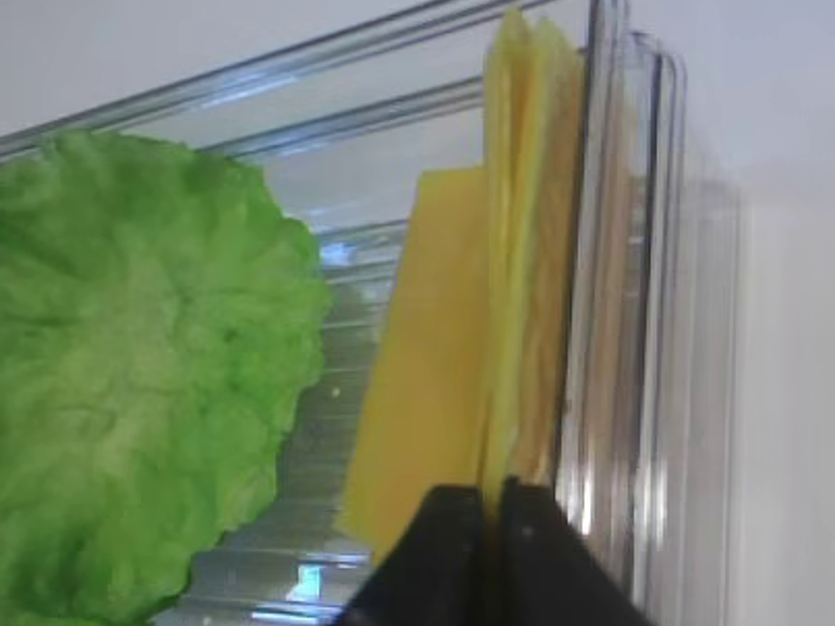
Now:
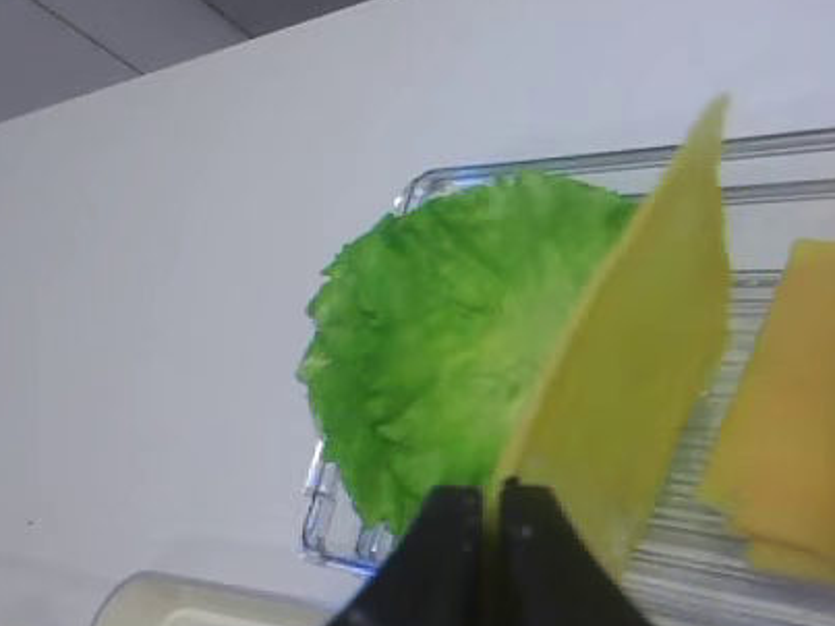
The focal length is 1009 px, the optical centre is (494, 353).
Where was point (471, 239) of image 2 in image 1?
[23, 231]
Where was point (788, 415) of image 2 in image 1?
[419, 405]
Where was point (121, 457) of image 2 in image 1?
out of view
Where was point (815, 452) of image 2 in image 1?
[446, 452]
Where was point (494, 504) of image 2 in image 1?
on the gripper
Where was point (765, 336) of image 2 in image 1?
[394, 305]
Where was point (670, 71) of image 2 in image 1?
out of view
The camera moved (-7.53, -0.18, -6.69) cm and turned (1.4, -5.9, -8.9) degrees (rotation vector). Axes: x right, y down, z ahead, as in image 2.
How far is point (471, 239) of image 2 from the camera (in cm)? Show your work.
Same point in image 1: (23, 231)
Lens distortion: small
With the camera's turn undone = (23, 231) rotated by (-1.4, 5.9, 8.9) degrees = (166, 200)
Shift in x = 166 − 471 = -305 px
Pixels from centre = 166 − 494 = -328 px
Depth = (focal length × move right − pixels from centre × move ahead) ÷ shift = (1009 × (-7.53) − (-328) × (-6.69)) ÷ (-305) = (-7597.77 − 2194.32) ÷ (-305) = -9792.09 ÷ (-305) = 32.1 cm
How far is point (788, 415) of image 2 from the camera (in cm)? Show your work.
Same point in image 1: (419, 405)
Lens distortion: small
With the camera's turn undone = (419, 405) rotated by (-1.4, 5.9, 8.9) degrees = (514, 425)
Shift in x = 514 − 788 = -274 px
Pixels from centre = 514 − 494 = 20 px
Depth = (focal length × move right − pixels from centre × move ahead) ÷ shift = (1009 × (-7.53) − 20 × (-6.69)) ÷ (-274) = (-7597.77 − (-133.8)) ÷ (-274) = -7463.97 ÷ (-274) = 27.2 cm
